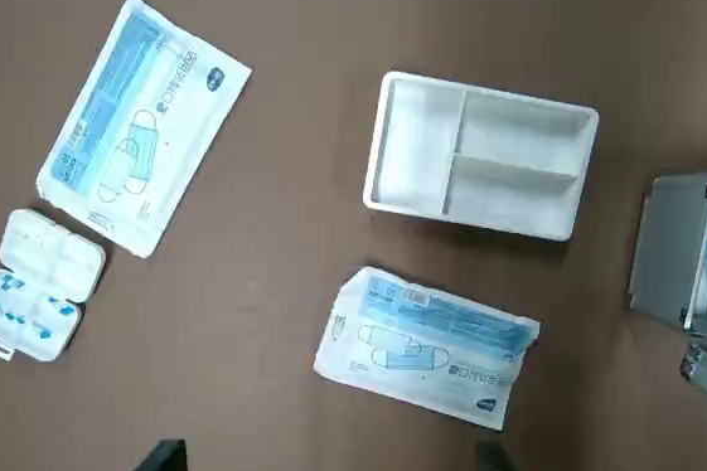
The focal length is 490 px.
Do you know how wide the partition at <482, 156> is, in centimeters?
14.6 cm
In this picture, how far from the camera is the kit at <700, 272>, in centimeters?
46.6 cm
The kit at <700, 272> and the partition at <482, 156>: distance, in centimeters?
24.6 cm
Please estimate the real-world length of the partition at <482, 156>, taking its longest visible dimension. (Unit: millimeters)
236 mm
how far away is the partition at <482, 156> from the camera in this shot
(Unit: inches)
21.6 in
